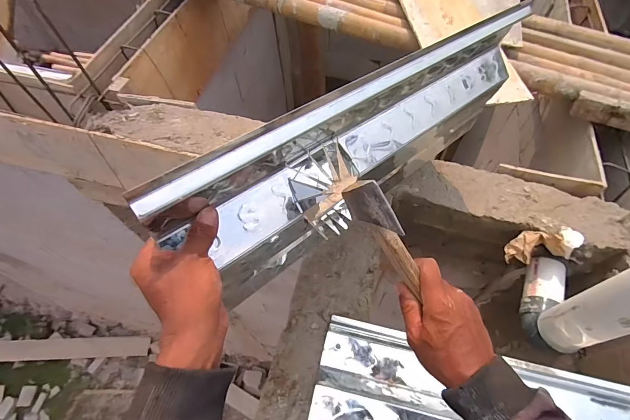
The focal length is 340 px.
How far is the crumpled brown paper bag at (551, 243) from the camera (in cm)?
72.3
